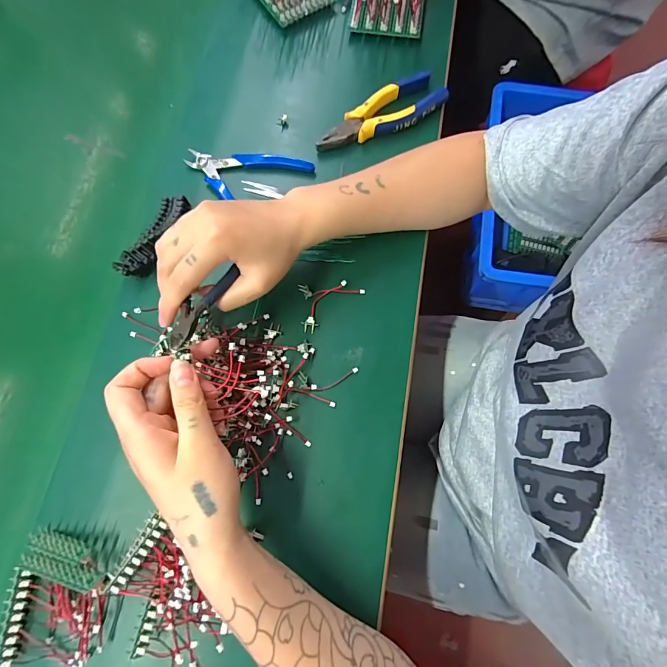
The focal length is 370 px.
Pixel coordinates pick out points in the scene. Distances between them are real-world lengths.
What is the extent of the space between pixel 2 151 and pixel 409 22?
0.68m

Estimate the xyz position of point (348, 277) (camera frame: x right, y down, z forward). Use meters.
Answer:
(0.015, -0.056, 0.374)

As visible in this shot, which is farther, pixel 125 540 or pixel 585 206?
pixel 125 540

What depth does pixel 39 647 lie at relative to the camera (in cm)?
28.4

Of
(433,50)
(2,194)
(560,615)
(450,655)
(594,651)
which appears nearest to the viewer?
(594,651)

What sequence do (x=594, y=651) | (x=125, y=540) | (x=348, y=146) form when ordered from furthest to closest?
(x=348, y=146) > (x=125, y=540) > (x=594, y=651)

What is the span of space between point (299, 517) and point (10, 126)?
0.79m

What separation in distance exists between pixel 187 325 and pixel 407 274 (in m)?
0.22

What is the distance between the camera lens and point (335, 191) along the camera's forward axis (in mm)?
323

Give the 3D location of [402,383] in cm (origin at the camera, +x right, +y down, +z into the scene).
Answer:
(6.4, 4.6, 34.5)

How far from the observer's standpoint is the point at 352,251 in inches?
15.02

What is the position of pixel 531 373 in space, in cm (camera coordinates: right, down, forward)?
(15.8, 3.2, 29.6)

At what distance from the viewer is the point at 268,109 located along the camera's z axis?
1.421 feet

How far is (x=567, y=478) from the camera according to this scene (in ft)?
0.83

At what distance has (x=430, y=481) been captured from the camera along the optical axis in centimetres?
49.8

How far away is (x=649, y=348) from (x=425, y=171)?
0.23 metres

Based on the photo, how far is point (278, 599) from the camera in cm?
23.5

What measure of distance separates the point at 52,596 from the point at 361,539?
24.6cm

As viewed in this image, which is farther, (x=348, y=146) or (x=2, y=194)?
(x=2, y=194)

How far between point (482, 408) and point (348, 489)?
19.3cm

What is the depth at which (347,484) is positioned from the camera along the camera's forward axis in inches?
12.68

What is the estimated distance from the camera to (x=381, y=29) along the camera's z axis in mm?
453

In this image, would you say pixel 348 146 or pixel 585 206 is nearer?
pixel 585 206
